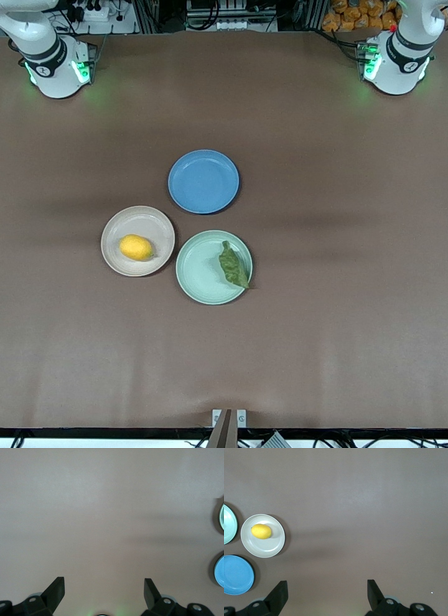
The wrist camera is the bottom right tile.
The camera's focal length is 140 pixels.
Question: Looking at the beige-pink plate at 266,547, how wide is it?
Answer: I'd estimate 197 mm.

